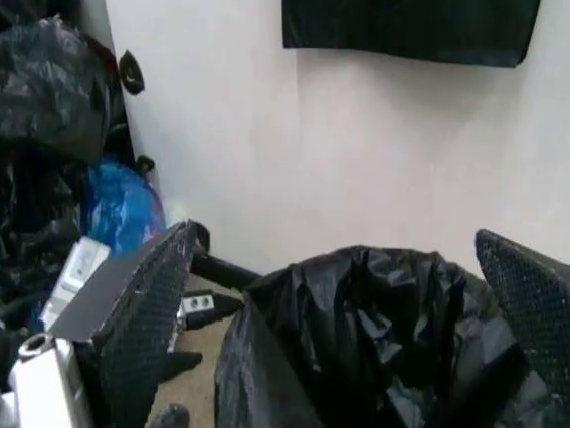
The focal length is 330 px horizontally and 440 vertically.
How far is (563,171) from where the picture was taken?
39.0cm

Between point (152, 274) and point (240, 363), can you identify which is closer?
point (152, 274)

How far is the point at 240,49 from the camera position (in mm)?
551

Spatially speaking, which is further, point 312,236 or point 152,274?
point 312,236

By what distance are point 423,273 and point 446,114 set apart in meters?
0.202

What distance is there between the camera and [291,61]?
51.6cm

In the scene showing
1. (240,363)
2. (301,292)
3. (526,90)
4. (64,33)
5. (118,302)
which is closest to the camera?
(118,302)

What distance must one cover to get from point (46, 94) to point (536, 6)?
707 millimetres

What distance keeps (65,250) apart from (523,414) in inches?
23.79

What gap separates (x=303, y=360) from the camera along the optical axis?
1.020 ft

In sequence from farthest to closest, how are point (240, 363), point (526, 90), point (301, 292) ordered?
point (526, 90)
point (301, 292)
point (240, 363)

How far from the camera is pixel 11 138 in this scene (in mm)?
493

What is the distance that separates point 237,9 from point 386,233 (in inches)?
14.28

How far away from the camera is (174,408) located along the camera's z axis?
1.752ft

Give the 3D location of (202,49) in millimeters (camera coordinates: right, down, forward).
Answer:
(-147, -219, 586)

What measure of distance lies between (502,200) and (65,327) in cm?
50.1

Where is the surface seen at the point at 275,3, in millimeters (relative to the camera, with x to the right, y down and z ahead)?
(-14, -237, 495)

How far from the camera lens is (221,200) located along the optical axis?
0.690m

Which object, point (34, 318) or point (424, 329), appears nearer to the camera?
point (424, 329)

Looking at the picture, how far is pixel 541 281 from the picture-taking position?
8.4 cm

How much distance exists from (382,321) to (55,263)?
49.7cm

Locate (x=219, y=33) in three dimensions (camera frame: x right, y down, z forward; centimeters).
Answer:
(-11.1, -22.9, 55.9)

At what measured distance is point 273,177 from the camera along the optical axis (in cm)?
60.5
